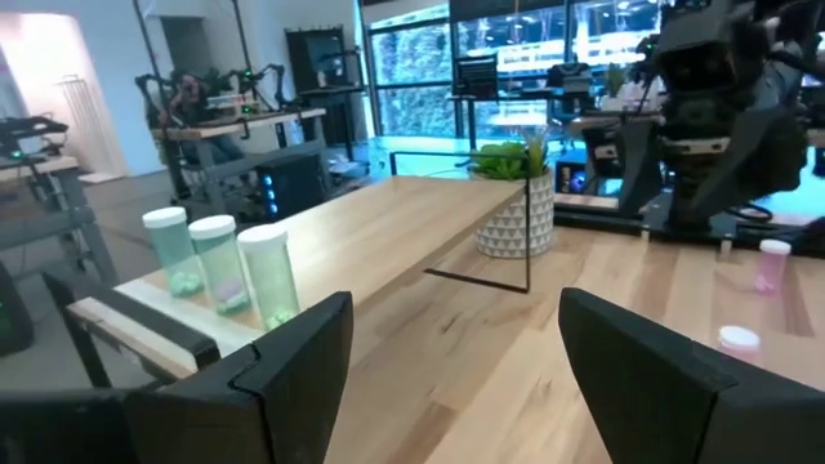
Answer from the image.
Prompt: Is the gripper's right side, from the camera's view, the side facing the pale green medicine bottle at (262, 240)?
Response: no

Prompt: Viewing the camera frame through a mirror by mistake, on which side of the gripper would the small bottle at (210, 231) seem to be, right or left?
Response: right

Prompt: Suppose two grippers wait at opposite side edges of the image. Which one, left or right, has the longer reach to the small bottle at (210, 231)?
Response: right

